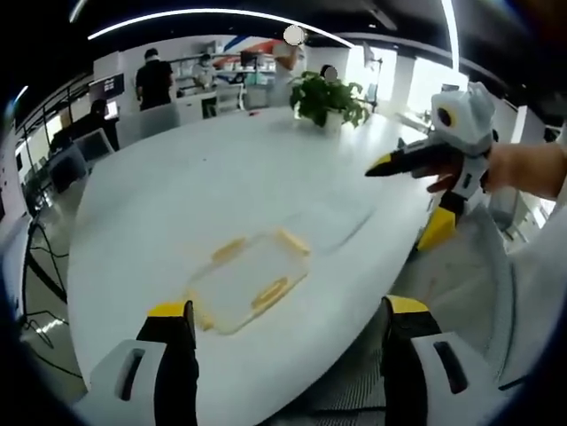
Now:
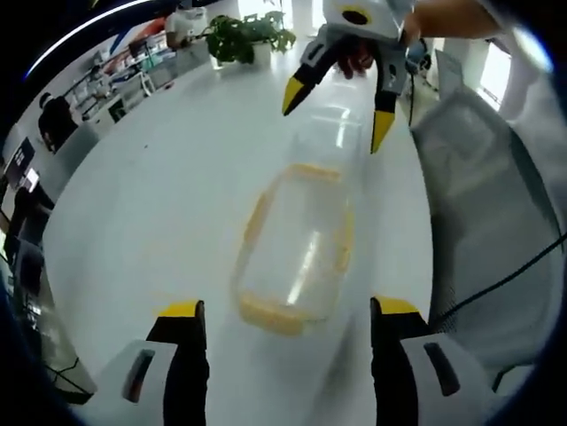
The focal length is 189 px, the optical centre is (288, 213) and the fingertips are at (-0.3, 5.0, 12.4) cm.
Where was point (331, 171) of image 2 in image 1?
[303, 249]
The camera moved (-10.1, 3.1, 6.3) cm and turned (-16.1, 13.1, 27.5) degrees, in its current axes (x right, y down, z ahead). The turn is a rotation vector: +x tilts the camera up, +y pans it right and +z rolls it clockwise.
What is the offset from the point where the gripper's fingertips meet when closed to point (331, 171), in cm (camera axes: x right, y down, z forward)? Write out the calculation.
Match in image 1: (303, 249)
Lens distortion: small
Without the rotation = (303, 249) rotated by (16.1, -13.1, -27.5) degrees = (263, 197)
Shift in x = 263 − 331 = -68 px
Pixels from centre = 263 − 288 = -25 px
Depth = (focal length × move right − pixels from centre × move ahead) / shift = (189 × (-10.1) − (-25) × 6.3) / (-68) = (-1908.9 − (-157.5)) / (-68) = -1751.4 / (-68) = 25.8 cm
Right of the camera ≈ 6.1 cm
Down from the camera ≈ -5.9 cm
Offset = (right, down, depth) − fingertips = (6.1, -5.9, 25.8) − (-0.3, 5.0, 12.4) = (6.4, -10.9, 13.4) cm
Between the fingers? no
